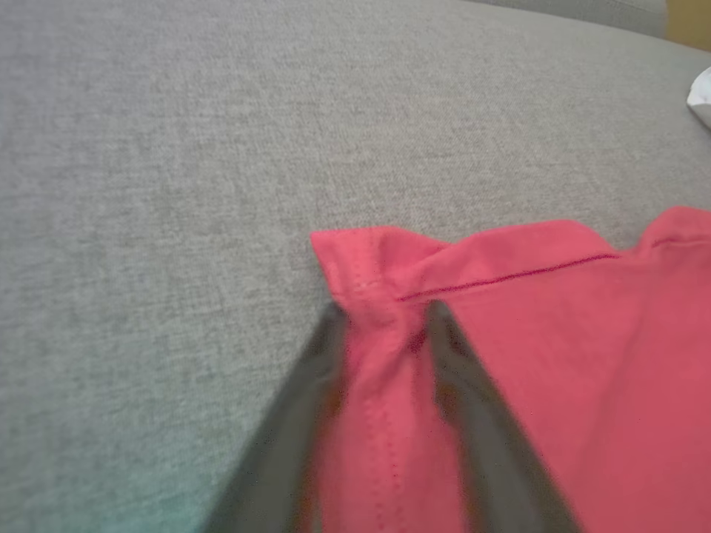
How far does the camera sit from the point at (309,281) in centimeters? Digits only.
10.9
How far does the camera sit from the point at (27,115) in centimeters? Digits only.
11.6
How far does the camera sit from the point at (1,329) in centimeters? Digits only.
8.8
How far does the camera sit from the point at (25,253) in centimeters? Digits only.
9.7
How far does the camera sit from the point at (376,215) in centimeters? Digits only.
12.5
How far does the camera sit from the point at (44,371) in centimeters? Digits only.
8.6
